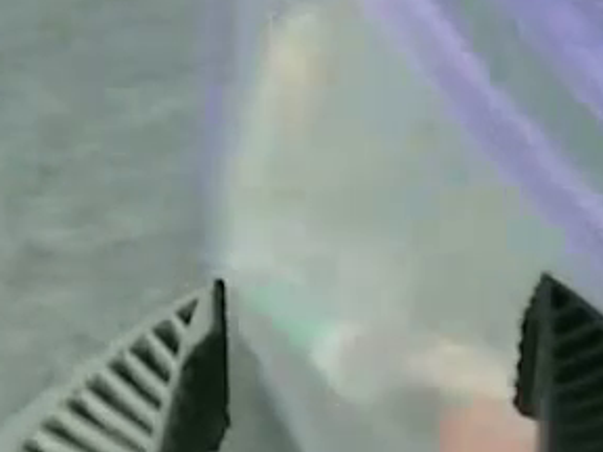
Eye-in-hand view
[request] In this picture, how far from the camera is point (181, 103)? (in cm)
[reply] About 40.3 centimeters.
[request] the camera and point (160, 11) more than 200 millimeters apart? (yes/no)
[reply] Yes.
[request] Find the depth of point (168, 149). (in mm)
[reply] About 391 millimeters.
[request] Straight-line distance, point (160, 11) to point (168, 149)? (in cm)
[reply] About 7.8 centimeters.
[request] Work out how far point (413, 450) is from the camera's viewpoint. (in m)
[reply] About 0.333 meters.
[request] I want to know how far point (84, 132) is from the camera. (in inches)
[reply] About 15.5 inches.
